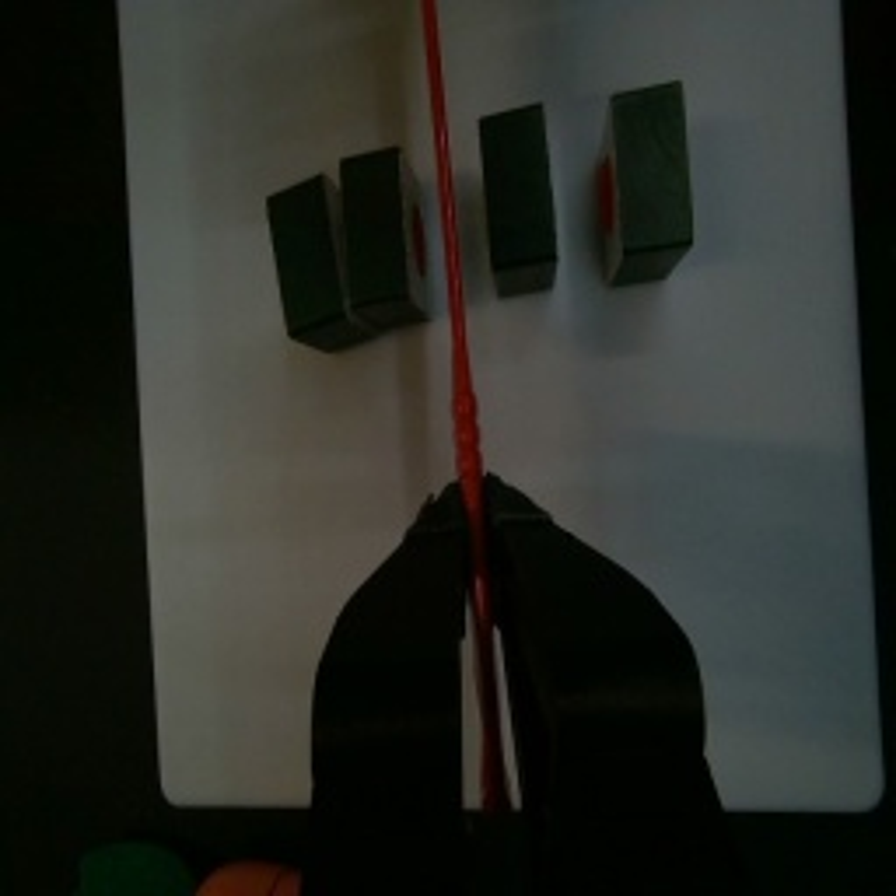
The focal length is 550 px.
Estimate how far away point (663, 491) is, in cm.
18.5
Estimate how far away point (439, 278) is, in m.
0.198
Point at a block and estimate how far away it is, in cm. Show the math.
Location: (512, 145)
Endpoints: (489, 204), (551, 198)
Size in pixels = √((551 - 489)² + (204 - 198)²) = 62 px
True size ≈ 1.9 cm
Distance = focal length · true size / size in pixels = 550 · 1.9 / 62 = 16.9 cm
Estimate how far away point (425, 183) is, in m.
0.199
